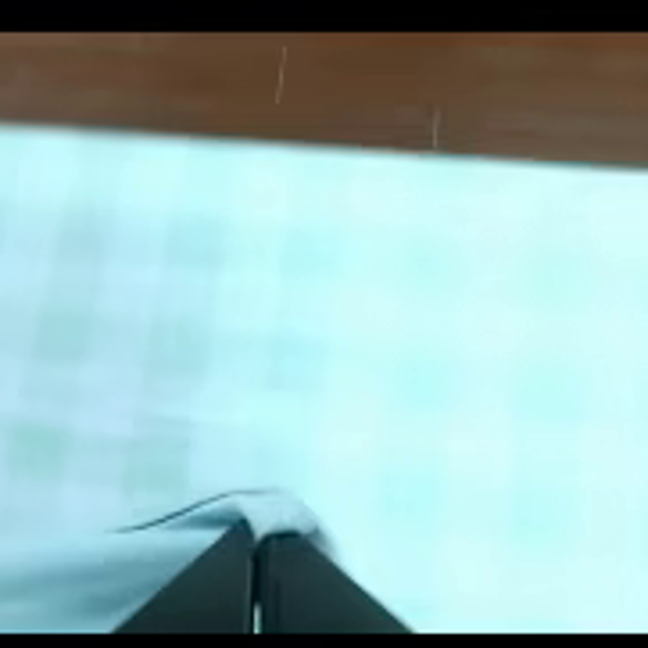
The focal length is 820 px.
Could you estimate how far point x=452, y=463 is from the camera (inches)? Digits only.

20.1

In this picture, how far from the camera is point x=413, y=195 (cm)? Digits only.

56.9

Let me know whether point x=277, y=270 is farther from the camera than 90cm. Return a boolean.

false

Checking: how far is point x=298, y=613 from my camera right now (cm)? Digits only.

13.9

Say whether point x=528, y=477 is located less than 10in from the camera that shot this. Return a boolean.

false

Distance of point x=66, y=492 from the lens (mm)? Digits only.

505

